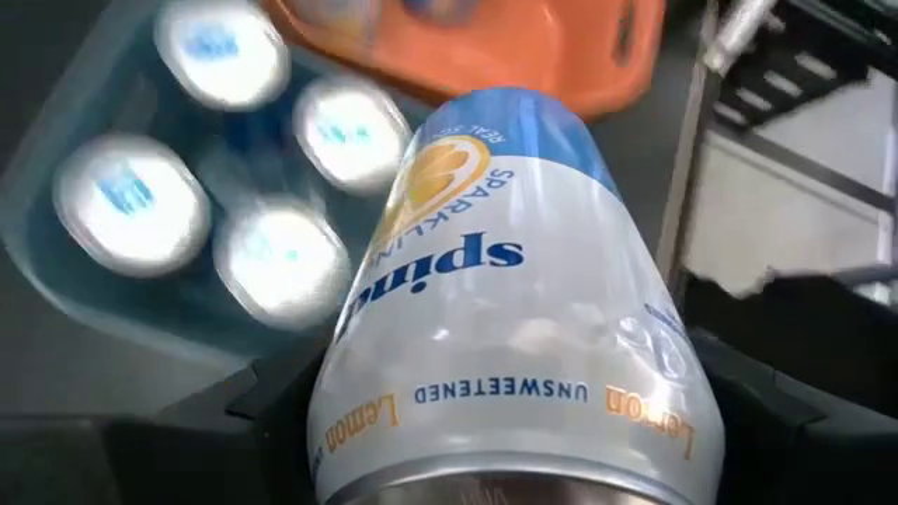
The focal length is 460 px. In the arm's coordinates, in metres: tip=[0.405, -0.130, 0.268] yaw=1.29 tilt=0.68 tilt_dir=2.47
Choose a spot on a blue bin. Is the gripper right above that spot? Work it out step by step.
Blue bin: pixel (84, 128)
Where the gripper would land: (495, 336)
Error right in the picture: about -0.155 m
Error up in the picture: about 0.107 m
Picture right, in the arm's axes = (cos(yaw), sin(yaw)) = (cos(1.29), sin(1.29)) = (0.277, 0.961)
Picture up, in the arm's axes = (-sin(yaw), cos(yaw)) = (-0.961, 0.277)
Move = error right * picture right + error up * picture up = -0.155 * (0.277, 0.961) + 0.107 * (-0.961, 0.277) = (-0.146, -0.119) m
Goal = tip + move = (0.405, -0.130) + (-0.146, -0.119) = (0.259, -0.249) m
Length of the move = sqrt((-0.146)^2 + (-0.119)^2) = 0.188 m
Lined up (within 0.02 m)? 0.188 >= 0.02, so no
